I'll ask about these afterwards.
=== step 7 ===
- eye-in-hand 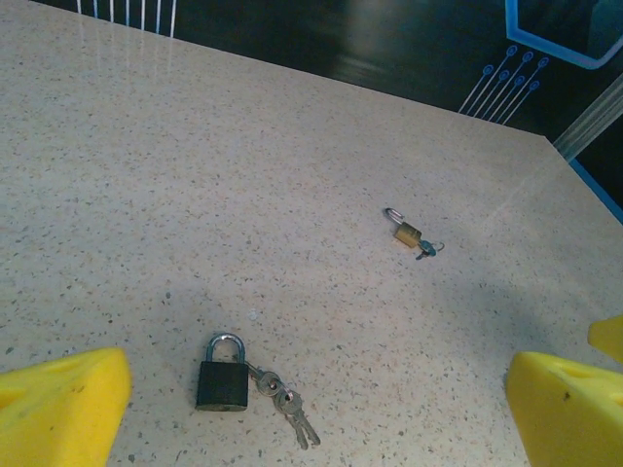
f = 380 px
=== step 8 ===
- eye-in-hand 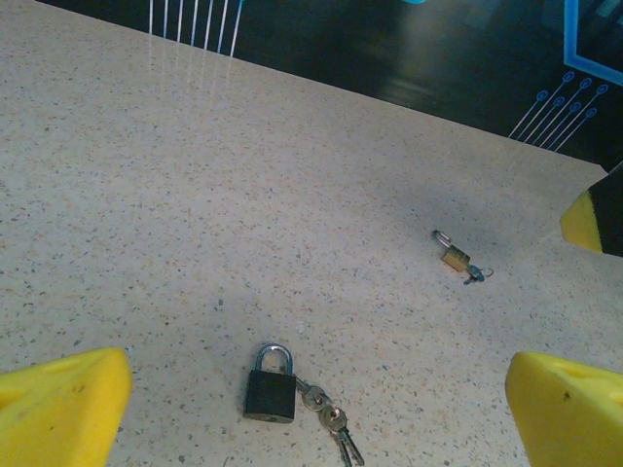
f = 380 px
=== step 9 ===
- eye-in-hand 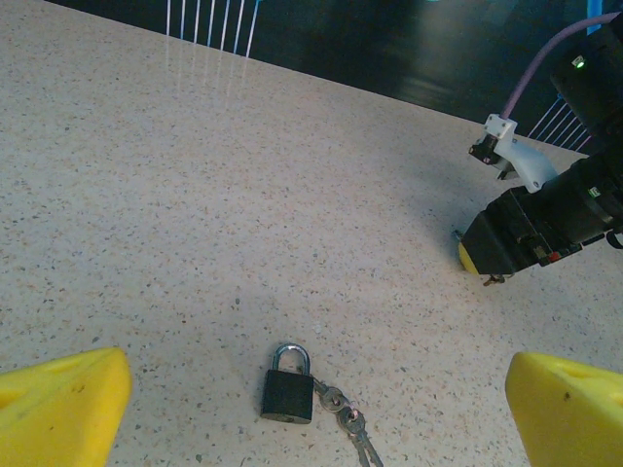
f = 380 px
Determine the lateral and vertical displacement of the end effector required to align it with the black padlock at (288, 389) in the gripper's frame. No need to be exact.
left: 2 centimetres, then down: 13 centimetres
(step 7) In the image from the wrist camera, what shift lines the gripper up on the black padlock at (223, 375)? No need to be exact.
left: 6 centimetres, then down: 12 centimetres
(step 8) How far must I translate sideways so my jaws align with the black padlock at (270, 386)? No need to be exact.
left: 3 centimetres
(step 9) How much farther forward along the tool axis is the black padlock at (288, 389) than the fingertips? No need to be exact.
10 centimetres
